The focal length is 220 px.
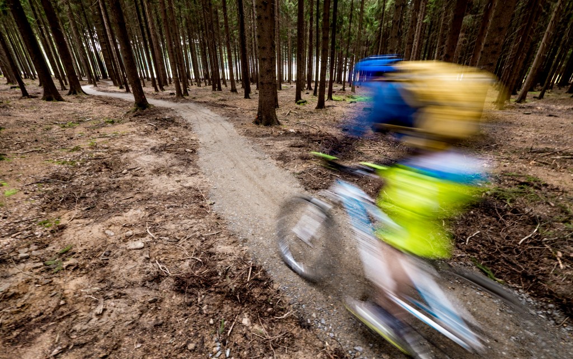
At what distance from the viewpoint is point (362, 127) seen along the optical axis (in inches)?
165

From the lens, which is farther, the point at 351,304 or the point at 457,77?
the point at 351,304

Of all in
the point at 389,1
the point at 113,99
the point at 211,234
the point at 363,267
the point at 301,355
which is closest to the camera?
the point at 301,355

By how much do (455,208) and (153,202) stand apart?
243 inches

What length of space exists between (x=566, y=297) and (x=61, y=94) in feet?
96.5

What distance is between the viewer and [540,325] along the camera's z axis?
2477mm

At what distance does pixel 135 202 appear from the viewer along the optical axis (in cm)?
467

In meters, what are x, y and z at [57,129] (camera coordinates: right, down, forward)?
(-9.64, -2.10, 9.13)

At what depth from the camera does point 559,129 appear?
360 inches

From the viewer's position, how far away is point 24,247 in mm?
3273

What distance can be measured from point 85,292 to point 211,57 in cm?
2991

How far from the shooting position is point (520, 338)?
92.7 inches

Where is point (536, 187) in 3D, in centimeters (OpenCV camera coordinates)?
(530, 18, 459)

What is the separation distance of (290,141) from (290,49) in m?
32.3

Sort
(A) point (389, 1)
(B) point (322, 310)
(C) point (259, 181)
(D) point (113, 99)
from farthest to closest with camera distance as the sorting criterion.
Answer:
(A) point (389, 1) > (D) point (113, 99) > (C) point (259, 181) > (B) point (322, 310)

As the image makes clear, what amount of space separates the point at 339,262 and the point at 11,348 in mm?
3713

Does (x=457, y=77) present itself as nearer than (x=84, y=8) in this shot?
Yes

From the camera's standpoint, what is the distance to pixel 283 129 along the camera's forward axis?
415 inches

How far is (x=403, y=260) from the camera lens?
9.82 feet

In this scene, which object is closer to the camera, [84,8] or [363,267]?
[363,267]

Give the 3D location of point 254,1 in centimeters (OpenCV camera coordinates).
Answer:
(-274, -1511, 1845)

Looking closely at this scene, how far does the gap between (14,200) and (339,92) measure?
91.8 ft

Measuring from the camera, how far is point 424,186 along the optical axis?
2.50 m
